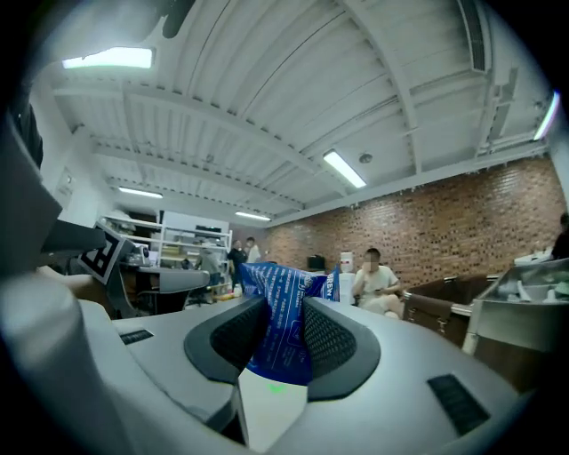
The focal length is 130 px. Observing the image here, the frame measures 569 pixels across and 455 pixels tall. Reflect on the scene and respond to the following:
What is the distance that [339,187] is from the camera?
138.61 inches

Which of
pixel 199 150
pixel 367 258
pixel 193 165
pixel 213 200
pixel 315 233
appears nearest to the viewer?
pixel 367 258

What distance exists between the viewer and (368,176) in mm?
2967

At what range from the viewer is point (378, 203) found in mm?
2986

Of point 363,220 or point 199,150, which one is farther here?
point 363,220

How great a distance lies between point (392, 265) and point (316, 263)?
1.99 meters

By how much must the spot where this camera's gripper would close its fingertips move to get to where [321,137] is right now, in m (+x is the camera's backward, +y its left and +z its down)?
(-2.051, -0.771, -1.759)

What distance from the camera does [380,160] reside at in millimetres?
2358

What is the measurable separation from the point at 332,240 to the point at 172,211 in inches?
275.05

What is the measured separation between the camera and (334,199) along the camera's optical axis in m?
4.12

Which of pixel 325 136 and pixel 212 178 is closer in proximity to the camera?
pixel 325 136

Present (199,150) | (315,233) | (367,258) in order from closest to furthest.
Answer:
(367,258)
(199,150)
(315,233)

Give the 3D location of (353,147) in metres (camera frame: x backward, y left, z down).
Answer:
(-2.215, -1.433, -1.594)

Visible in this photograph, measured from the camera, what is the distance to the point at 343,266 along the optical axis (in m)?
3.20

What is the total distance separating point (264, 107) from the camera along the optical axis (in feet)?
5.46

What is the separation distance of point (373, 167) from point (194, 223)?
7.32m

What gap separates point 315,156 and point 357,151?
89.7 centimetres

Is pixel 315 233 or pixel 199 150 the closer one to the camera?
pixel 199 150

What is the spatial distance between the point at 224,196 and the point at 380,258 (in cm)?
586.4

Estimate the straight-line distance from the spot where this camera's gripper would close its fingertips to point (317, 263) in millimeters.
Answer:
3961

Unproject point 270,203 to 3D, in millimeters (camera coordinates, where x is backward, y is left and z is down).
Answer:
(-5601, 396, -1068)

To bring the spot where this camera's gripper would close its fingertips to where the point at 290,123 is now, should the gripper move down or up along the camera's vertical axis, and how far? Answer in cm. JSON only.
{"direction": "up", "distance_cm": 183.8}

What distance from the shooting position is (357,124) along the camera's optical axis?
170.7cm

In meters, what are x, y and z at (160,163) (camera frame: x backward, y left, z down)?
(-2.683, 3.192, -1.750)

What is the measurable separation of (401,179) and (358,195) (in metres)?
1.21

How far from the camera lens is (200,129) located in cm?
214.3

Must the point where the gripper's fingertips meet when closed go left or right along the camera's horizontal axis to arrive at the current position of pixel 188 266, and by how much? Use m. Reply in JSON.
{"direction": "left", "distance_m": 2.506}
